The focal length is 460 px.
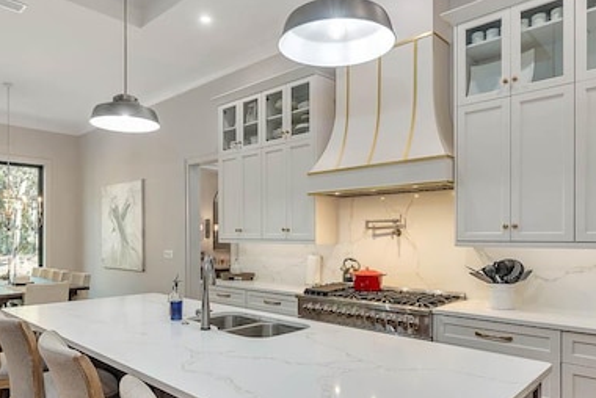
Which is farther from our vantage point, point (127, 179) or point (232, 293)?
point (127, 179)

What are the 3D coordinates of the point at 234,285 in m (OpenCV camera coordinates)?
(-0.63, 0.87, 4.47)

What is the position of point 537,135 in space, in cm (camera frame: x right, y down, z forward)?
(142, -36, 291)

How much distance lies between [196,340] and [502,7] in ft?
9.02

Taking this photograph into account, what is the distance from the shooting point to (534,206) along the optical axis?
288cm

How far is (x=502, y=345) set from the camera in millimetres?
2722

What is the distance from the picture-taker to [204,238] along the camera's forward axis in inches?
217

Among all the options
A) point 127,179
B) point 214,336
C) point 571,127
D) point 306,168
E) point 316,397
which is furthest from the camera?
point 127,179

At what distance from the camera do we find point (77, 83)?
5909 millimetres

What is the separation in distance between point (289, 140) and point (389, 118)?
1.04 metres

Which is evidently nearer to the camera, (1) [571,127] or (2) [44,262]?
(1) [571,127]

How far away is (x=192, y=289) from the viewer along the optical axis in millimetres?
5460

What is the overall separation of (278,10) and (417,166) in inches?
75.7

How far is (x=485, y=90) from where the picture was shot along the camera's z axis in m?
3.19

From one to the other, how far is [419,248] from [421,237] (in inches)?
3.5

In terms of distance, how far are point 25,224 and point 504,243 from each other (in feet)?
24.5

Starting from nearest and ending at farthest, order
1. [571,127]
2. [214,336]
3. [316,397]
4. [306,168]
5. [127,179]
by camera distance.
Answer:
[316,397] → [214,336] → [571,127] → [306,168] → [127,179]

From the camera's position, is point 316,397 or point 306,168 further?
point 306,168

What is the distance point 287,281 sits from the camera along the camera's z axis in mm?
4681

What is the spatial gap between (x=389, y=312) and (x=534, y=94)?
63.2 inches

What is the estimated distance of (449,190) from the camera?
3.56 meters

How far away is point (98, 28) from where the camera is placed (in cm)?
441

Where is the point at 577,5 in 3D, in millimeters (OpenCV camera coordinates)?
(1573, -1073, 2852)
